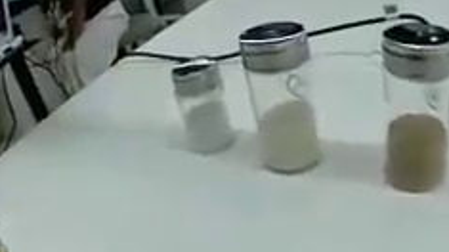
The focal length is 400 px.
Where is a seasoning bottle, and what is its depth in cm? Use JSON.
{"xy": [272, 46], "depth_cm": 29.4}
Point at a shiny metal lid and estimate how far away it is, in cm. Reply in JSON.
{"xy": [421, 50], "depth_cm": 24.2}
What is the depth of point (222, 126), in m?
0.398
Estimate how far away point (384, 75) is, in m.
0.277
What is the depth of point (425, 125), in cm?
27.3
